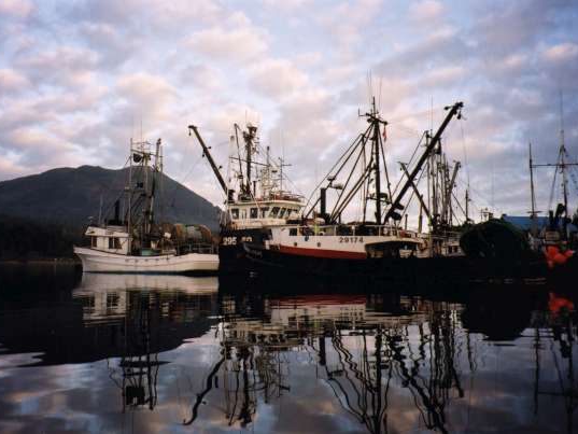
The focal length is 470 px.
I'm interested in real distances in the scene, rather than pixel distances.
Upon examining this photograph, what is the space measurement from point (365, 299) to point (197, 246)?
4231 cm

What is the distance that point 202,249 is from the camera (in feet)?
194

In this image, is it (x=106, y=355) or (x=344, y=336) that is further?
(x=344, y=336)

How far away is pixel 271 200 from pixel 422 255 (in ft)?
49.9

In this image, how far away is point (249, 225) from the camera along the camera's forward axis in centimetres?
4638

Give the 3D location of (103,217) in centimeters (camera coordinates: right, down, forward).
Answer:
(-2261, 1, 5722)

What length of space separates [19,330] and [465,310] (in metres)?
14.2

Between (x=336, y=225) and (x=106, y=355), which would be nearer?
(x=106, y=355)

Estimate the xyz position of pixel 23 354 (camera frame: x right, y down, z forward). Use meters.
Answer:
(-5.57, 2.89, 9.83)

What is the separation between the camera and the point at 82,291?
29056 millimetres

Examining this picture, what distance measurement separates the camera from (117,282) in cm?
3846

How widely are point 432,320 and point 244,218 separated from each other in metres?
34.5

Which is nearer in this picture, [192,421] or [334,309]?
[192,421]

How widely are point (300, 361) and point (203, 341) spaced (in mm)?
3257

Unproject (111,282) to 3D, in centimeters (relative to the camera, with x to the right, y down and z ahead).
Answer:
(-1457, 540, 3843)

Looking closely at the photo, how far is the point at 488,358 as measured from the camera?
8665 millimetres

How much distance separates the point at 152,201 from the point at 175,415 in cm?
5490

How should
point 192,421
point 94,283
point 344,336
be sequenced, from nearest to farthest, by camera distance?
point 192,421 → point 344,336 → point 94,283

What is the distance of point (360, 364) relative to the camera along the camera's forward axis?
8.38 m

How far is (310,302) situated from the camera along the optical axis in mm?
20851

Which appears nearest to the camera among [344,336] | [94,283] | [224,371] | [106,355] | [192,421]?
[192,421]

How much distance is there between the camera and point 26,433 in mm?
5222

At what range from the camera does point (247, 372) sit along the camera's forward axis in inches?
317
